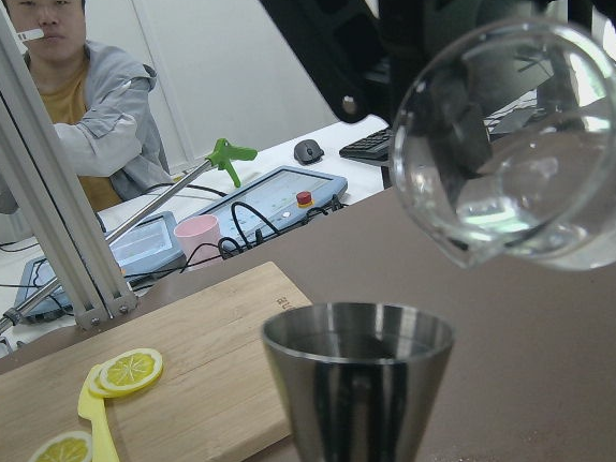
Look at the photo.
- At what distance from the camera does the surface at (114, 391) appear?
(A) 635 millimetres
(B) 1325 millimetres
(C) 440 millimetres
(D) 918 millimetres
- C
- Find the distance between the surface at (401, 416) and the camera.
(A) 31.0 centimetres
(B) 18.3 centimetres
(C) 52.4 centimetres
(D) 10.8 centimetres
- D
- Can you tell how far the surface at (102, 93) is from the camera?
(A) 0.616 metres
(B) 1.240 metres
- B
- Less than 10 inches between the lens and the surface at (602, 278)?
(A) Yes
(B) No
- B
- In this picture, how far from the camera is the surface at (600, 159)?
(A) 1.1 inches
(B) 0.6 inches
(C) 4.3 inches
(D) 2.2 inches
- C
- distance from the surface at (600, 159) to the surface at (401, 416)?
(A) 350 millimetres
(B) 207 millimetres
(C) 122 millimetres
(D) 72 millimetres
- D
